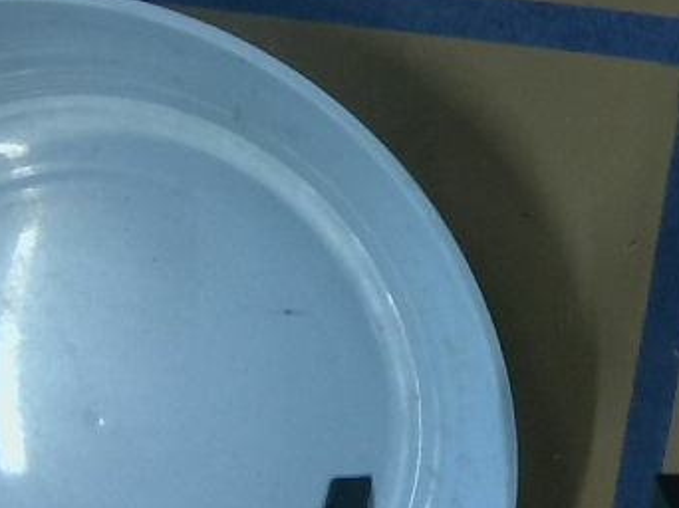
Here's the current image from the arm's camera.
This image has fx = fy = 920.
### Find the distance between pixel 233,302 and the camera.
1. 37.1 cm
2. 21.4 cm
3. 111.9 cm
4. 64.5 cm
2

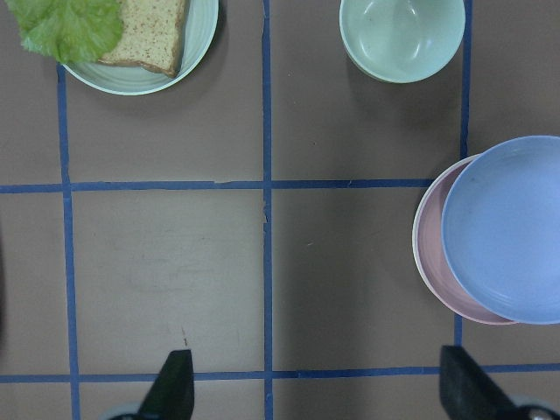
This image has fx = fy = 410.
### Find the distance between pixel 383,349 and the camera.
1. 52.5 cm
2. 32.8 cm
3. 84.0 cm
1

